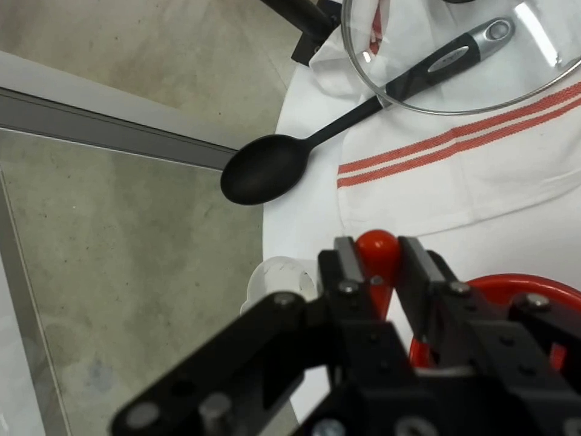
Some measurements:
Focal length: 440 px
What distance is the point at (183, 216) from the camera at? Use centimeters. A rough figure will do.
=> 202 cm
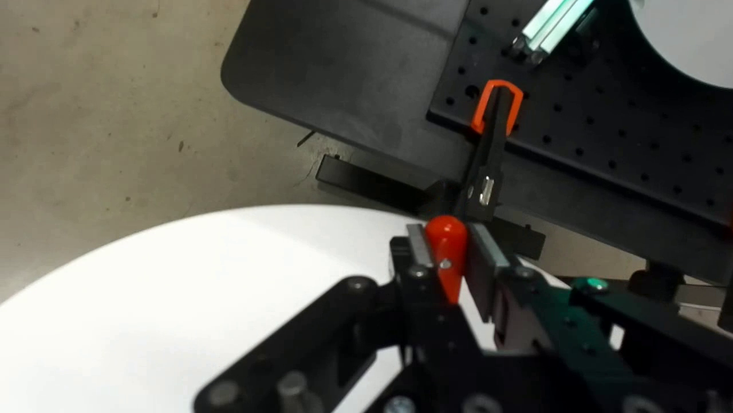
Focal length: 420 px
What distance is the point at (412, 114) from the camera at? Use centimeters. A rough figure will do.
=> 32 cm
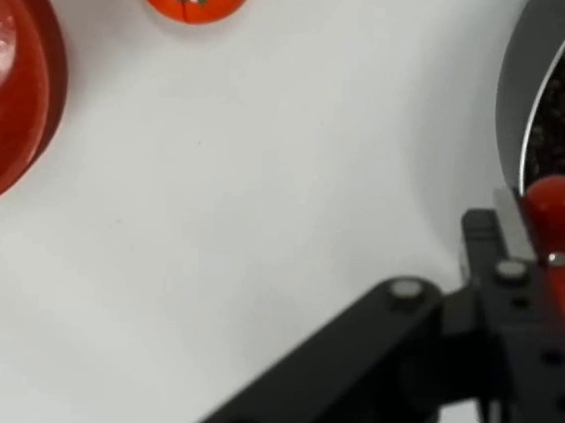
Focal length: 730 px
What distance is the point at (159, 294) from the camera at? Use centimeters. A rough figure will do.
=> 49 cm
